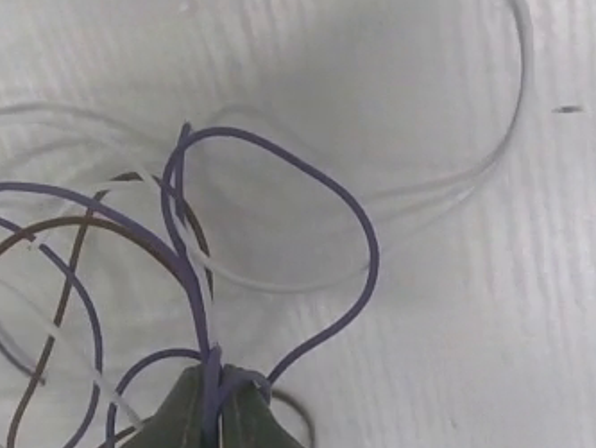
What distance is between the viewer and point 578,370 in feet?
0.58

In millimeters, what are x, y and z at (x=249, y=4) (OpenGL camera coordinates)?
(-11, 48, -159)

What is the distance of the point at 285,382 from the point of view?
0.610ft

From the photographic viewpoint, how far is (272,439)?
3.87 inches

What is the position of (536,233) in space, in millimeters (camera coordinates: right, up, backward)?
(55, -3, -169)

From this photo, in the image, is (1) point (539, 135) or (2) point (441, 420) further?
(2) point (441, 420)

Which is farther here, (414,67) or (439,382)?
(439,382)

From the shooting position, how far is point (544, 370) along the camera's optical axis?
0.587ft

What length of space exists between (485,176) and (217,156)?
62mm

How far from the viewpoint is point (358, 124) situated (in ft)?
0.54

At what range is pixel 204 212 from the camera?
0.17 metres

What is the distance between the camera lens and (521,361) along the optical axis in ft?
0.59

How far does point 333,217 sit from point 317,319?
2.8cm

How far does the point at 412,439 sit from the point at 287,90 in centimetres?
9.9

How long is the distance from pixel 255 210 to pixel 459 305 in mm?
56

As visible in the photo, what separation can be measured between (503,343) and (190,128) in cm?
9.4

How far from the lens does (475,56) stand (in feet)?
0.52

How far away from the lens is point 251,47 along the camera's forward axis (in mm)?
162

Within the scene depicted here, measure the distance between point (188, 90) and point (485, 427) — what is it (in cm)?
11.6

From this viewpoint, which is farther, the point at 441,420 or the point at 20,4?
the point at 441,420

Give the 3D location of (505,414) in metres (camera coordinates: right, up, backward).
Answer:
(0.054, -0.050, -0.184)
